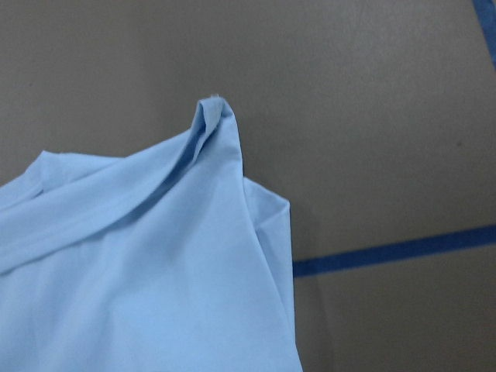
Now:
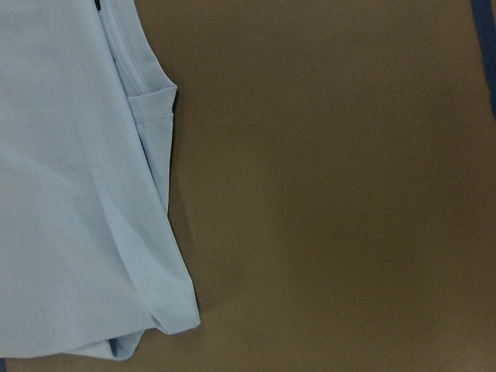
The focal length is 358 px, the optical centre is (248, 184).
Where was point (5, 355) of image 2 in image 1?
out of view
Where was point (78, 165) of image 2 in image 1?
out of view
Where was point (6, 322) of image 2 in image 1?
out of view
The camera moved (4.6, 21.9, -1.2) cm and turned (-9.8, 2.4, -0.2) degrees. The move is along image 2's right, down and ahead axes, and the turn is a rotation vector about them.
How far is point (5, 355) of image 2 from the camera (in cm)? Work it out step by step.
In image 1: out of view, so can't triangulate
Depth ≈ 28.9 cm
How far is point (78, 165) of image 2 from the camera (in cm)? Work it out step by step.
In image 1: out of view, so can't triangulate
Depth ≈ 26.6 cm
